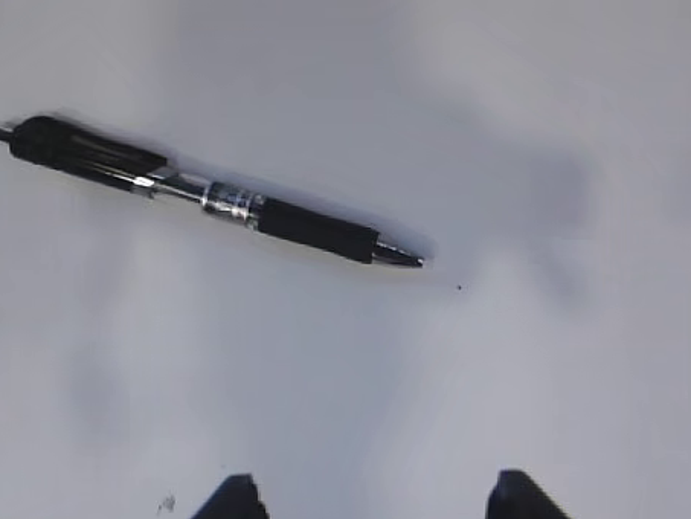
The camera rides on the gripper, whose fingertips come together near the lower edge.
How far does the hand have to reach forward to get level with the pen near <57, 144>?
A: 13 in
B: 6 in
B
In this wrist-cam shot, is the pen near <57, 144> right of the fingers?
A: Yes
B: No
B
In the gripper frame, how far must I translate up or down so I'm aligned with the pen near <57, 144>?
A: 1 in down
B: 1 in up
B
